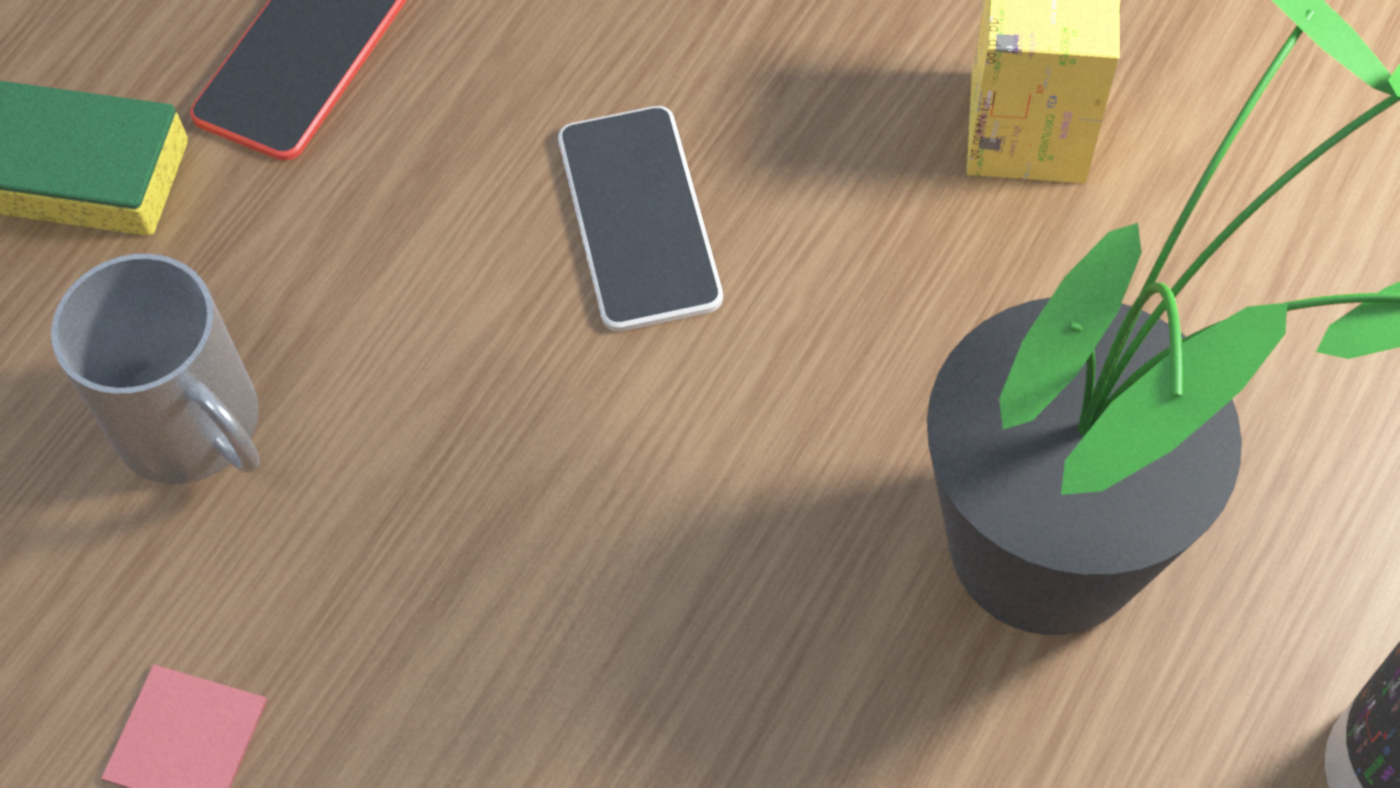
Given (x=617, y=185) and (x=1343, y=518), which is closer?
(x=1343, y=518)

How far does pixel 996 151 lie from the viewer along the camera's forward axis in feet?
3.740

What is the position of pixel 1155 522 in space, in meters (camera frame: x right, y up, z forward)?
(0.209, -0.059, 0.912)

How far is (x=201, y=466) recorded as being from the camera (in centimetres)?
107.1

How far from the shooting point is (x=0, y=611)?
1.048 metres

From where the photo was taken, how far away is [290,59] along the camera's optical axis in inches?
47.48

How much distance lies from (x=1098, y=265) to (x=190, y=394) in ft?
1.506

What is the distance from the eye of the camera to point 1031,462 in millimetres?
928

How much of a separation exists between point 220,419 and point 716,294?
0.940 feet

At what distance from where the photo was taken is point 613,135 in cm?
117.4

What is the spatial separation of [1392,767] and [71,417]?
0.712 metres

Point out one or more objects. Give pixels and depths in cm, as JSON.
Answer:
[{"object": "box", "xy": [1041, 87], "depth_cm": 108.3}, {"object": "phone", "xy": [639, 219], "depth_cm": 114.5}]

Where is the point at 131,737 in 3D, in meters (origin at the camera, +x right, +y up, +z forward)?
(-0.290, -0.175, 1.010)

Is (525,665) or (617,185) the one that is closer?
(525,665)

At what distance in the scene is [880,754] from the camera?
3.281ft

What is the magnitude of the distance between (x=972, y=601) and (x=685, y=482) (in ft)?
0.546

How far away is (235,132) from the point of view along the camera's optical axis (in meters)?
1.181

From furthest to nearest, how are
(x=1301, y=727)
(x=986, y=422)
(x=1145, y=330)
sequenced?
(x=1301, y=727), (x=986, y=422), (x=1145, y=330)
